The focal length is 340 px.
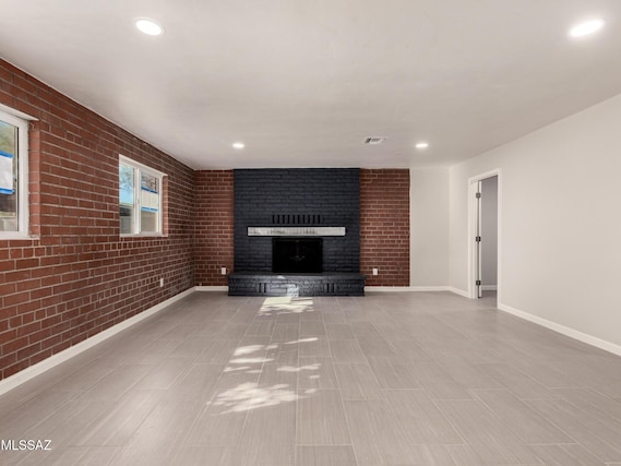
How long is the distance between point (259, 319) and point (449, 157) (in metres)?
4.18

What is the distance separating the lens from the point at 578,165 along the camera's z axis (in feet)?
12.2

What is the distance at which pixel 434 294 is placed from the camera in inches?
257

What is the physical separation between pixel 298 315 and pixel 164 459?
10.2 feet

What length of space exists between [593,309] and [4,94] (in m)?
5.53

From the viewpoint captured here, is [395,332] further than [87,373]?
Yes

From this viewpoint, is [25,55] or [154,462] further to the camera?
[25,55]

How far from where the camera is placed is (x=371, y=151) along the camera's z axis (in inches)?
213

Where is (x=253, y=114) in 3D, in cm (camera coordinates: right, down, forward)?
(-61, -127, 366)

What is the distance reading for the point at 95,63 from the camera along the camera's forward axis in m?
2.56

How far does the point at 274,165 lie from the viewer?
654 cm

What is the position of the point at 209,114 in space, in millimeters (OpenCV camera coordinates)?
(-1088, -1274, 3661)

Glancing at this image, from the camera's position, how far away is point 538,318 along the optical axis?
434 cm

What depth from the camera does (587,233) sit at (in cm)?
359

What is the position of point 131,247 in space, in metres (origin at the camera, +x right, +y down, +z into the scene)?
(-2.26, 0.18, 4.30)

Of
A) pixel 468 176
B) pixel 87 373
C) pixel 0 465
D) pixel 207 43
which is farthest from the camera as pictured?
pixel 468 176

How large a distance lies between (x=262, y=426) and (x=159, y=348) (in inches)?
72.5

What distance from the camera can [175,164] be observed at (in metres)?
5.88

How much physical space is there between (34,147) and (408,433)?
351 centimetres

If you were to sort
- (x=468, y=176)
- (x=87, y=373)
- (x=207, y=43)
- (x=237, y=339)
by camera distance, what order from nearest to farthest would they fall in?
(x=207, y=43), (x=87, y=373), (x=237, y=339), (x=468, y=176)

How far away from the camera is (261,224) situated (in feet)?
22.5

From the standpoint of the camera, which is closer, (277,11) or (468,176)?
(277,11)

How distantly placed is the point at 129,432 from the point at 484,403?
2232mm
